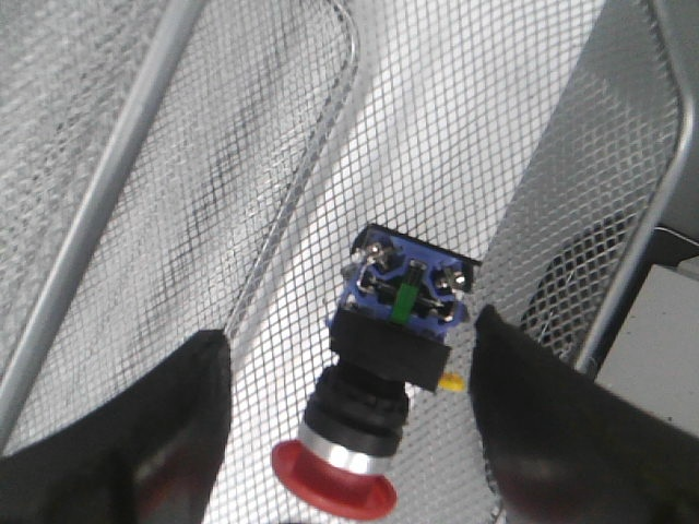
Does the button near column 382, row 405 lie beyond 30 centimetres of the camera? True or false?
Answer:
False.
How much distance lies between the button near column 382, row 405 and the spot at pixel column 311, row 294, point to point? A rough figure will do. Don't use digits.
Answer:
Thirteen centimetres.
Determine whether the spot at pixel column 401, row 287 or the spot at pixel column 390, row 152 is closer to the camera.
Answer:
The spot at pixel column 401, row 287.
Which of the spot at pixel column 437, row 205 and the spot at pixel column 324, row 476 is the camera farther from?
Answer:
The spot at pixel column 437, row 205.
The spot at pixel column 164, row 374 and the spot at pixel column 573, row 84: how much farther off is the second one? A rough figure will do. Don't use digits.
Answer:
Seventeen centimetres.
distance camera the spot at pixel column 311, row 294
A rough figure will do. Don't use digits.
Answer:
Twenty-seven centimetres.
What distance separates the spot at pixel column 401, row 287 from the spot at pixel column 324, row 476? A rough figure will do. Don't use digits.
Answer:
Six centimetres.
